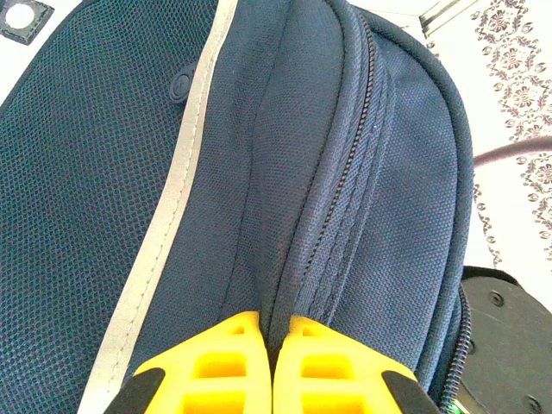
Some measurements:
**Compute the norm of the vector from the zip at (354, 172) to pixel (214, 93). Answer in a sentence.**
The distance is about 69 mm.

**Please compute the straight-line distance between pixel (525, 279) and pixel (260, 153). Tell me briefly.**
Best guess: 599 mm.

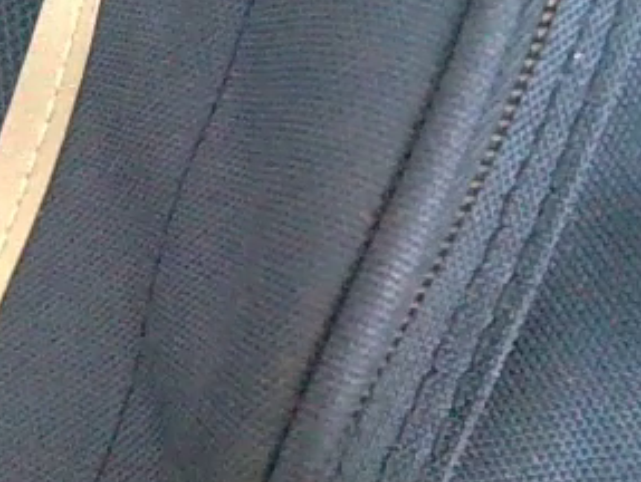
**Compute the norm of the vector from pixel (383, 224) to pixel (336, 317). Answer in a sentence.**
The distance is about 9 mm.

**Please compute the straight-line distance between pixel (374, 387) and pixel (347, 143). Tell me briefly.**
Best guess: 21 mm.

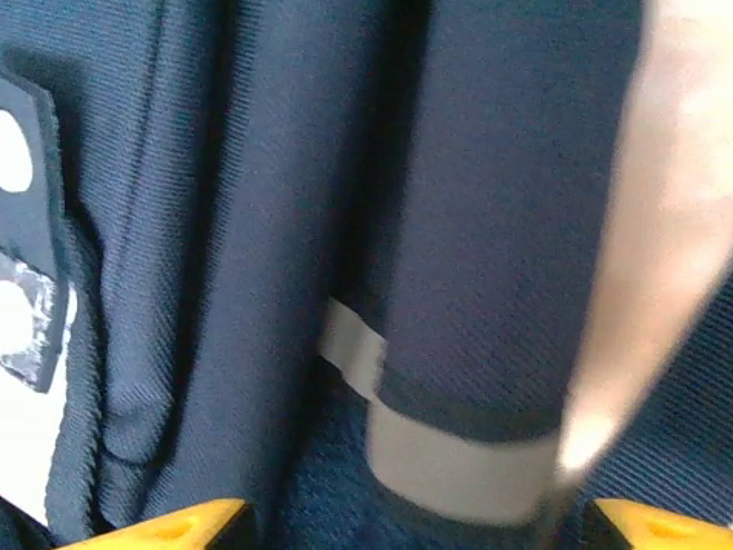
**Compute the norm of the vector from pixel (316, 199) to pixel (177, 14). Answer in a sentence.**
The distance is about 39 mm.

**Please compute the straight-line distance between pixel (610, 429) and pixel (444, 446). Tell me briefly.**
Best guess: 45 mm.

